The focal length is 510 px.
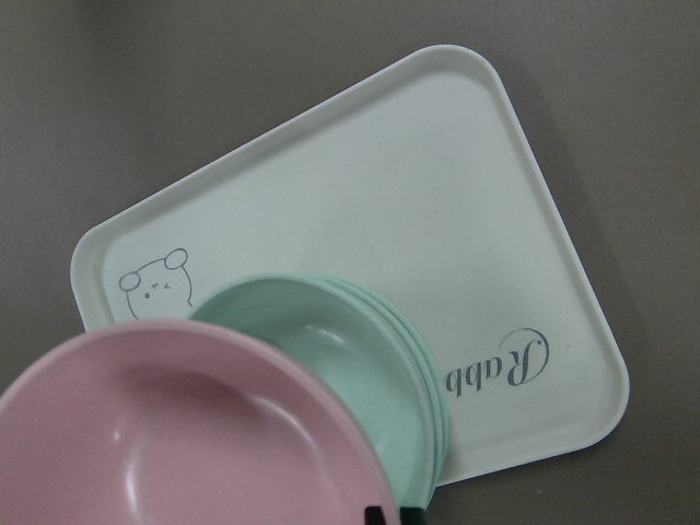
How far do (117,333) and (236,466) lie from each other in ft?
0.23

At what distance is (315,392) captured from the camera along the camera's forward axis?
0.648 feet

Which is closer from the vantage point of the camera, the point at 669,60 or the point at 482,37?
the point at 669,60

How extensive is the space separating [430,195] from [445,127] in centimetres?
3.8

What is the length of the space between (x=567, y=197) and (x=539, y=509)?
6.47 inches

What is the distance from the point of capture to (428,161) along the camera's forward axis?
282 millimetres

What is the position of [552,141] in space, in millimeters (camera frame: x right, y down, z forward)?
(105, -62, 263)

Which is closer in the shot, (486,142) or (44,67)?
(486,142)

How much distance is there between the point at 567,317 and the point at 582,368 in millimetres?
26

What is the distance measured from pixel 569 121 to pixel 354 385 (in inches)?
7.06

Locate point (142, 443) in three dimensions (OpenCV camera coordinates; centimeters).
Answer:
(-8.7, 7.7, 21.2)

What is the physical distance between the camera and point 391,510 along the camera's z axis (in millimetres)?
172

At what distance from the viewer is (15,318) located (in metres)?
0.39

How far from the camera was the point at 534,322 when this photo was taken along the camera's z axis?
265mm

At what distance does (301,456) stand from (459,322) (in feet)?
0.39

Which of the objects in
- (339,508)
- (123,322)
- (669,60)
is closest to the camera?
(339,508)

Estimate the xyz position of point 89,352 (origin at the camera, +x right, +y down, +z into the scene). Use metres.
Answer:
(-0.102, 0.036, 0.197)

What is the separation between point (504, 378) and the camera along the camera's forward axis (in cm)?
27.0

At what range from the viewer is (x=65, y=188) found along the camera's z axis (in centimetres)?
36.9

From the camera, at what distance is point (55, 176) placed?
37.2 cm

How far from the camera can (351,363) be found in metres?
0.28

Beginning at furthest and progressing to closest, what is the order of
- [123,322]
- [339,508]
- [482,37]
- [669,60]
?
[123,322] > [482,37] > [669,60] > [339,508]

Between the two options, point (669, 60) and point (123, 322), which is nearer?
point (669, 60)
